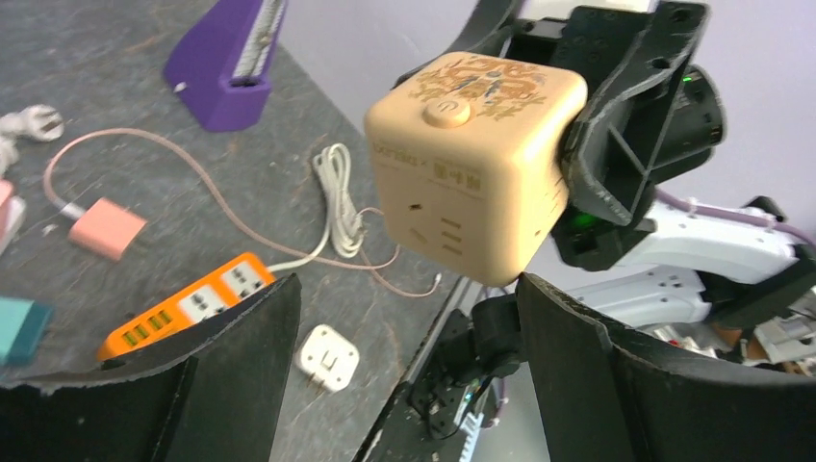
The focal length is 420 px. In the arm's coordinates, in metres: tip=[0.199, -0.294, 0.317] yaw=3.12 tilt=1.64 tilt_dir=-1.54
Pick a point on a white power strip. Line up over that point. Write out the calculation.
White power strip: at (18, 223)
Spot straight below the gripper: (409, 284)
Offset right in the image ≈ -0.179 m
Offset up in the image ≈ 0.149 m
Image right, in the arm's axes = (cos(yaw), sin(yaw)) = (cos(3.12), sin(3.12)) = (-1.000, 0.022)
Image up, in the arm's axes = (-sin(yaw), cos(yaw)) = (-0.022, -1.000)
Move = offset right × image right + offset up × image up = -0.179 × (-1.000, 0.022) + 0.149 × (-0.022, -1.000) = (0.176, -0.153) m
Goal = tip + move = (0.199, -0.294) + (0.176, -0.153) = (0.375, -0.447) m
Length of the move = √(0.176² + (-0.153)²) = 0.233 m
Lined up before moving (within 0.02 m)? 0.233 ≥ 0.02, so no
